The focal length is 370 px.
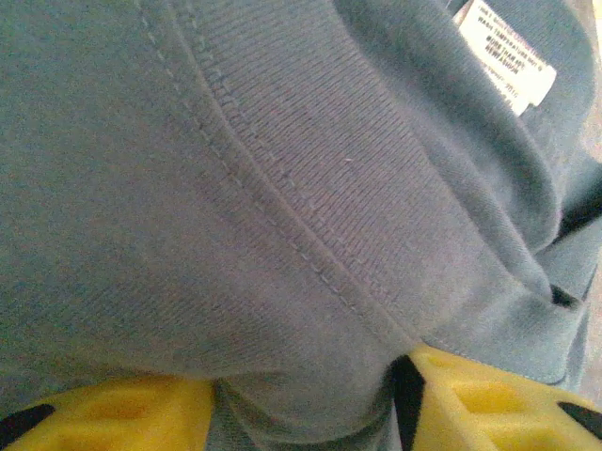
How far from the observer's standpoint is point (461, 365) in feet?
0.254

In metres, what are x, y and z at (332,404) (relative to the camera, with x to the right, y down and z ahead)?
(0.008, 0.039, 0.080)

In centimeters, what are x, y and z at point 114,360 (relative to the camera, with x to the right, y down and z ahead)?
(-3.4, 2.5, 6.9)

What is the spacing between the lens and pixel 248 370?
0.240 ft

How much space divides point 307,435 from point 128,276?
0.183ft

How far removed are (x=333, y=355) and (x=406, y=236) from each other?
3.0 cm

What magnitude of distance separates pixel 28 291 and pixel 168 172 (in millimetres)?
30

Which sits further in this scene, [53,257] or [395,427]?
[395,427]

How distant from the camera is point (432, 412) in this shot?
0.067m

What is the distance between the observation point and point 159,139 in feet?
0.200

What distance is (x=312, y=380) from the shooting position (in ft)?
0.250

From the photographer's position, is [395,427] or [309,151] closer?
[309,151]

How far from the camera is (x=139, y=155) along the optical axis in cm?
6.1

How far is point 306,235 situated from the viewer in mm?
69

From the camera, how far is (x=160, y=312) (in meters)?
0.065

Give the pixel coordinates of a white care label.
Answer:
(505, 52)

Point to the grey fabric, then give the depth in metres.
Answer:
(235, 188), 0.065 metres
